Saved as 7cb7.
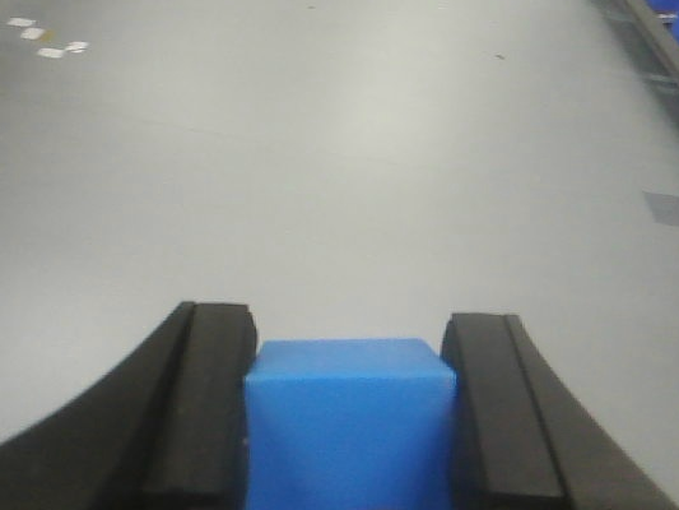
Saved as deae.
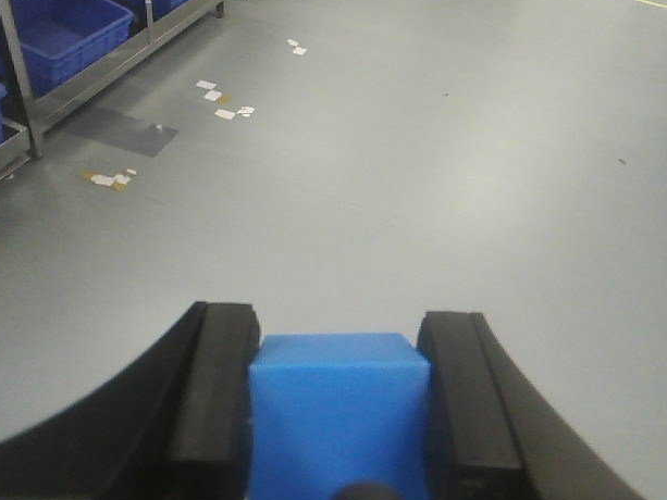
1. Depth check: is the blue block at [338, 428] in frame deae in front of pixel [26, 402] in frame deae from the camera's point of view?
yep
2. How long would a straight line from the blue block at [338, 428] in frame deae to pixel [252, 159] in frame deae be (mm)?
About 1686 mm apart.
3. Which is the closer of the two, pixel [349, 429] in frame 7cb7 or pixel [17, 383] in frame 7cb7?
Pixel [349, 429] in frame 7cb7, I think.
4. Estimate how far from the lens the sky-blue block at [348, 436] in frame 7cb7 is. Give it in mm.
The depth is 113 mm.
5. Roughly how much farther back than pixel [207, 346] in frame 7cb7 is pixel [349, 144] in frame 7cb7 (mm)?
Something like 1644 mm.
